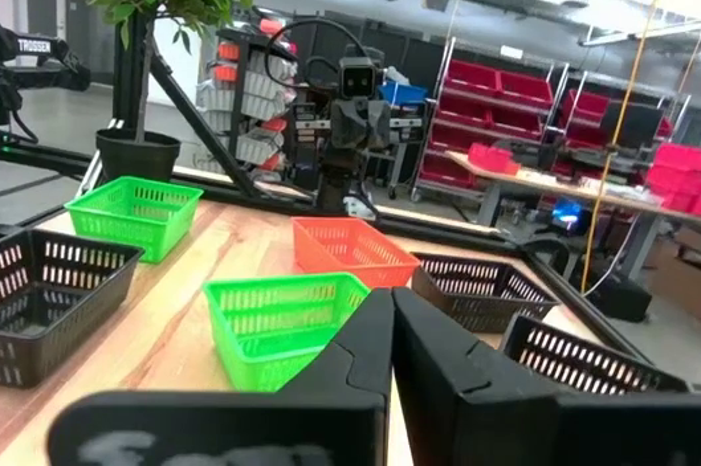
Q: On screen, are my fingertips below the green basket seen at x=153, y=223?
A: Yes.
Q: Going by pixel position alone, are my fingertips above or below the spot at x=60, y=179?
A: In the image, the fingertips are below the spot at x=60, y=179.
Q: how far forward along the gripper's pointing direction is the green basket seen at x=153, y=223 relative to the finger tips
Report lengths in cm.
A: To be level with the green basket seen at x=153, y=223, the gripper must still advance 33.5 cm.
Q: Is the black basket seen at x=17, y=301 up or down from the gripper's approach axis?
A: In the gripper's frame, pointing straight at the black basket seen at x=17, y=301 requires the gripper to move down.
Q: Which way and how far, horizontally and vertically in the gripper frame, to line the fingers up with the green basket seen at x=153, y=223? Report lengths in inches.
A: To line the gripper up with the green basket seen at x=153, y=223 in its own frame, it should move 8.6 in to the left and 3.8 in down.
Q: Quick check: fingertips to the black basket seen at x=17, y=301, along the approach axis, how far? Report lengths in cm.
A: The along-axis distance from the fingertips to the black basket seen at x=17, y=301 works out to 23.1 cm.
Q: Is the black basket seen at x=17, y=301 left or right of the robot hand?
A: Measured against the claw, the black basket seen at x=17, y=301 lies left.
